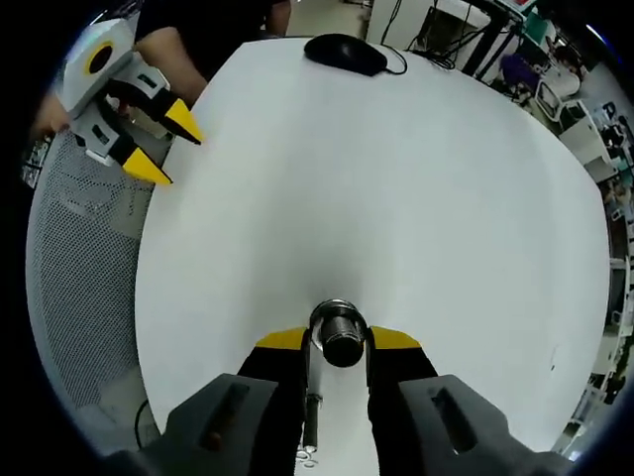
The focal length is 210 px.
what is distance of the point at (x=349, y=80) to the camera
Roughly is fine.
0.20 meters
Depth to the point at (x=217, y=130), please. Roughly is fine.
0.18 meters
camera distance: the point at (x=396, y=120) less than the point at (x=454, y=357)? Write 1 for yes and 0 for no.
0
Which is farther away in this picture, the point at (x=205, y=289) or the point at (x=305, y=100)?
The point at (x=305, y=100)
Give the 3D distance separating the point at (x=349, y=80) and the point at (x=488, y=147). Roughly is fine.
0.20 meters
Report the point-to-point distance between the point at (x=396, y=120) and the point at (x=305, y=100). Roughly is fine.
0.10 meters
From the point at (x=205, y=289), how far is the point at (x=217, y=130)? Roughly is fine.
0.16 meters
